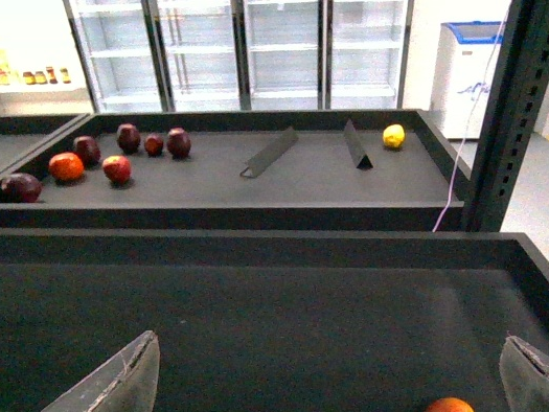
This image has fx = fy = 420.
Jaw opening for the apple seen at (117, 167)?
The estimated width of the apple seen at (117, 167) is 0.07 meters.

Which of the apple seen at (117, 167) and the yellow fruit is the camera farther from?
Of the apple seen at (117, 167) and the yellow fruit, the one farther from the camera is the yellow fruit.

